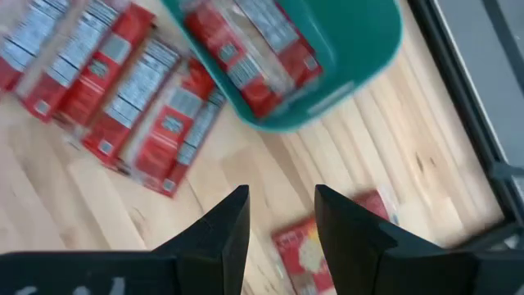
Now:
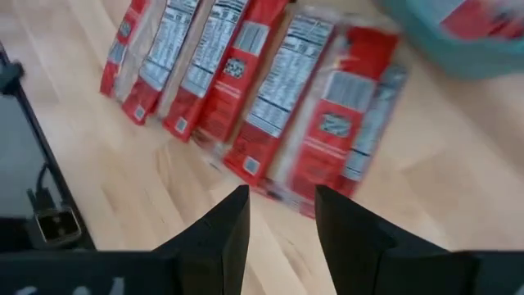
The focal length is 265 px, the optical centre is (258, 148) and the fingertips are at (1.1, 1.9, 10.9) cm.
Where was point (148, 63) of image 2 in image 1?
[8, 43]
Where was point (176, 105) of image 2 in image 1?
[39, 89]
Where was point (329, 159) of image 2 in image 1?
[167, 148]
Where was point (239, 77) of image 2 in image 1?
[102, 77]
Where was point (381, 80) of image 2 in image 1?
[209, 98]
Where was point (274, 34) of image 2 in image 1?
[134, 50]
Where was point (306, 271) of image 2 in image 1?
[145, 229]
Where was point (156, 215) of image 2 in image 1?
[7, 189]
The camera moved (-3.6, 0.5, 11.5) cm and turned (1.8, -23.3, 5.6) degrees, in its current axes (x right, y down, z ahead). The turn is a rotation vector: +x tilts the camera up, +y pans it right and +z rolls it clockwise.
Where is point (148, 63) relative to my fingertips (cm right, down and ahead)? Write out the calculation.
Match in image 1: (8, 43)
Lens distortion: small
Without the rotation = (8, 43) rotated by (-1.8, 23.3, -5.6) degrees = (157, 90)
Shift in y = 90 - 63 = 27 px
Pixels from centre = 90 - 148 = -58 px
Depth = (focal length * move down - pixels from centre * move ahead) / shift = (265 * 0.5 - (-58) * 11.5) / 27 = (132.5 - (-667)) / 27 = 799.5 / 27 = 29.6 cm
Right of the camera ≈ -12.4 cm
Down from the camera ≈ -9.6 cm
Offset = (right, down, depth) - fingertips = (-12.4, -9.6, 29.6) - (1.1, 1.9, 10.9) = (-13.5, -11.5, 18.7) cm
Between the fingers? no
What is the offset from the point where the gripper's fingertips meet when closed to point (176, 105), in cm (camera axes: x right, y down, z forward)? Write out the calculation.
Match in image 1: (39, 89)
Lens distortion: small
Without the rotation = (39, 89) rotated by (-1.8, 23.3, -5.6) degrees = (178, 121)
Shift in y = 121 - 105 = 16 px
Pixels from centre = 121 - 148 = -27 px
Depth = (focal length * move down - pixels from centre * move ahead) / shift = (265 * 0.5 - (-27) * 11.5) / 16 = (132.5 - (-310.5)) / 16 = 443 / 16 = 27.7 cm
Right of the camera = (x - centre x) * depth / focal length = (176 - 258) * 27.7 / 265 = -8.6 cm
Down from the camera = (y - centre y) * depth / focal length = (105 - 148) * 27.7 / 265 = -4.5 cm
Offset = (right, down, depth) - fingertips = (-8.6, -4.5, 27.7) - (1.1, 1.9, 10.9) = (-9.7, -6.4, 16.8) cm
Between the fingers? no
